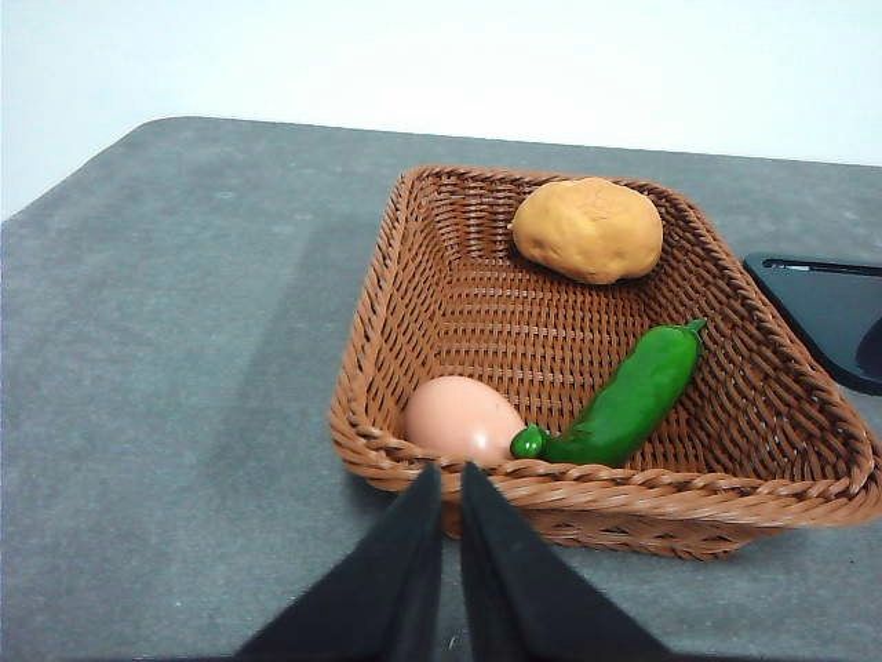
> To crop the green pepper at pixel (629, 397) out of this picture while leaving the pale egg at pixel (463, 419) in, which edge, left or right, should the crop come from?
right
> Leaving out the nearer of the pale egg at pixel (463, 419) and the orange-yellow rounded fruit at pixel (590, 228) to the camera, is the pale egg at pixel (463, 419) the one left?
no
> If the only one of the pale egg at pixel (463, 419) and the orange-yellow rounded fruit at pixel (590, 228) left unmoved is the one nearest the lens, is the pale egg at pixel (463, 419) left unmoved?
yes
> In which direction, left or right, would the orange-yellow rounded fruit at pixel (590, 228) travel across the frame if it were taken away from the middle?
right
